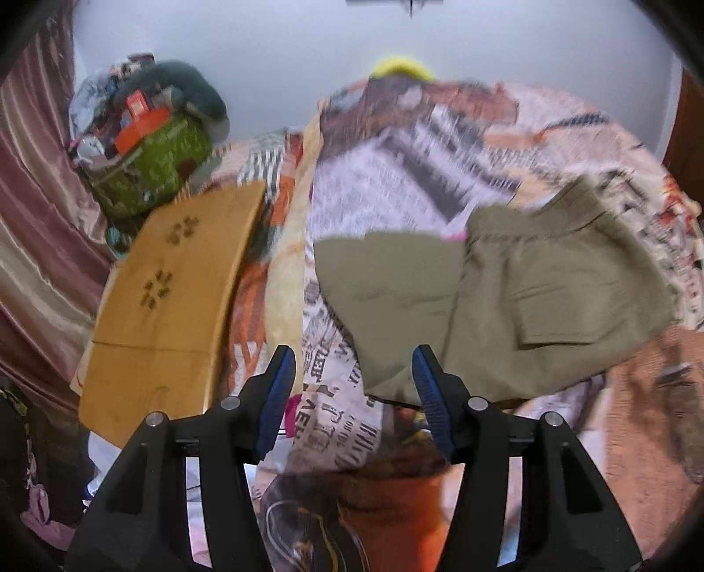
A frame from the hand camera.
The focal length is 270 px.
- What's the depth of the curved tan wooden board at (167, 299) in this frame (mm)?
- Maybe 343mm.
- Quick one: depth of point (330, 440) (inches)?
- Roughly 6.3in from the viewpoint.
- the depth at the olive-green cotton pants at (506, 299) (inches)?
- I'd estimate 7.7in.
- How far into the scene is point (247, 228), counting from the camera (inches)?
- It's about 16.1in away.
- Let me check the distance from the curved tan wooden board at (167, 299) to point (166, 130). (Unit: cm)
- 99.7cm or so.
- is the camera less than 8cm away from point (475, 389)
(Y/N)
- N
